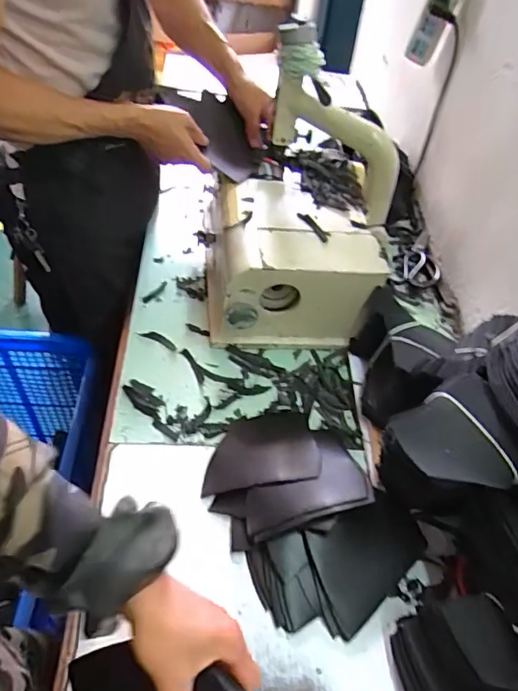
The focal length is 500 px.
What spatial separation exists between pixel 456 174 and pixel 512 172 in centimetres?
13.8

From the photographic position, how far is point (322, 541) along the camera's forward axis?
0.539m

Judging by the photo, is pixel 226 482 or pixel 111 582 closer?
pixel 111 582

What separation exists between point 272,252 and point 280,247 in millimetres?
22

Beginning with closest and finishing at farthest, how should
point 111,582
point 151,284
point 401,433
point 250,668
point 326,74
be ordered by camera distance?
point 111,582 → point 250,668 → point 401,433 → point 151,284 → point 326,74

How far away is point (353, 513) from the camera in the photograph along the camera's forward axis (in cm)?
55.0

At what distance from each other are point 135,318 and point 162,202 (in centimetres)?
33.5

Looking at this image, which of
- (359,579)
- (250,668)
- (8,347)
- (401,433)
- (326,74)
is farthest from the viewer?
(326,74)

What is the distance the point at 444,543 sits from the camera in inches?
22.61

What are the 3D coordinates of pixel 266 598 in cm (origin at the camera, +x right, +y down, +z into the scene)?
(0.7, 26.2, 51.6)

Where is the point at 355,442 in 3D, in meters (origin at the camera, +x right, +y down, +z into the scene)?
(0.129, 0.129, 0.663)

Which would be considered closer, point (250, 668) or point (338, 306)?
point (250, 668)

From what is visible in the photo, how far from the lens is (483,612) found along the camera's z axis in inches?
17.90

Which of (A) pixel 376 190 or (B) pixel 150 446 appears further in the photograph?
(A) pixel 376 190

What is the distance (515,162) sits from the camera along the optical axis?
77.8 centimetres

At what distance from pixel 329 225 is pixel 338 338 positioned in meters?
0.168

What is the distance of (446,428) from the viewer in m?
0.459

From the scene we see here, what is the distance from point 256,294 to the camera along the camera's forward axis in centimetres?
68.0

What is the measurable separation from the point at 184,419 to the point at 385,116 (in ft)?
3.216

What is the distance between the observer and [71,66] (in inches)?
25.42

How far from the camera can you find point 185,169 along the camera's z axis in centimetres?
96.6

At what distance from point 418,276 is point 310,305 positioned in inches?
11.81

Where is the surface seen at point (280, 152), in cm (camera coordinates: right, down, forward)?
(3.6, -31.8, 82.2)
